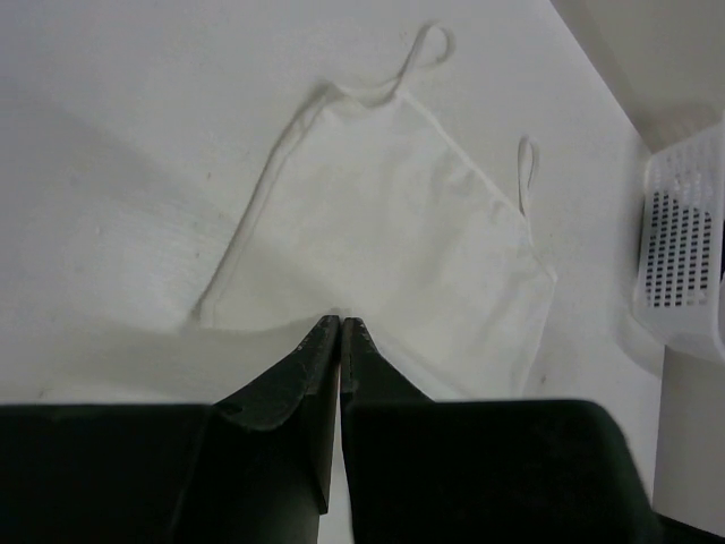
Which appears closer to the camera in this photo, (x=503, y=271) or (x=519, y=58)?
(x=503, y=271)

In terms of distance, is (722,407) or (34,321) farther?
(722,407)

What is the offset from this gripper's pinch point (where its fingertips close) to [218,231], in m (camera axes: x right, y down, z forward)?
(-0.073, -0.043, 0.104)

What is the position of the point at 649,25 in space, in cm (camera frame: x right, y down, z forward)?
(36.7, -31.4, 54.3)

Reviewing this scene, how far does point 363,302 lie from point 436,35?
244 millimetres

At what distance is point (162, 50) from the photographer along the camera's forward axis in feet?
0.775

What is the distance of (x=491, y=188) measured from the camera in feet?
1.387

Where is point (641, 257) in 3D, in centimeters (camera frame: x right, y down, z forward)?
(42.6, -3.0, 64.7)

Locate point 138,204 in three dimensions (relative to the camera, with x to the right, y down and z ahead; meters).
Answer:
(-0.111, -0.038, 0.227)

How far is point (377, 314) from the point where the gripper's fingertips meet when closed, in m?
0.179

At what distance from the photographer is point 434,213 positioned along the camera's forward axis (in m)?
0.371

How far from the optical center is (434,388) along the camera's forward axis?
364mm

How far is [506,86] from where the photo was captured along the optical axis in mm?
448

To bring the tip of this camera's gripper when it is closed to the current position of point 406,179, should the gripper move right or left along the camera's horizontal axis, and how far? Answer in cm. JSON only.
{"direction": "right", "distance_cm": 4.6}

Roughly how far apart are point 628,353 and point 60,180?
689 millimetres

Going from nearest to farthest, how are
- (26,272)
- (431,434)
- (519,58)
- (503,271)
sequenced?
(431,434) → (26,272) → (503,271) → (519,58)

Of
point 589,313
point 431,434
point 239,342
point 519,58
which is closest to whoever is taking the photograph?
point 431,434

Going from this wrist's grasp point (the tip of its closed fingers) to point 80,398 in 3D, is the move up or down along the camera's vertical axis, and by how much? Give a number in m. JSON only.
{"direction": "down", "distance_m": 0.041}

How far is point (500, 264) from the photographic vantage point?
1.406ft

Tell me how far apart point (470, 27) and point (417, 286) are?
256mm

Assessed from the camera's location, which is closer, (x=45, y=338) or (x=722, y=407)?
(x=45, y=338)

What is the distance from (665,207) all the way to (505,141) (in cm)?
36.6

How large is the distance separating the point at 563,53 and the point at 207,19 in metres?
0.455

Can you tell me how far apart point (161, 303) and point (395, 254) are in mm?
175

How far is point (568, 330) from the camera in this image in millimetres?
511

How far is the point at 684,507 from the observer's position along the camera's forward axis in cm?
67.9

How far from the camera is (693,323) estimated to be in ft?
1.835
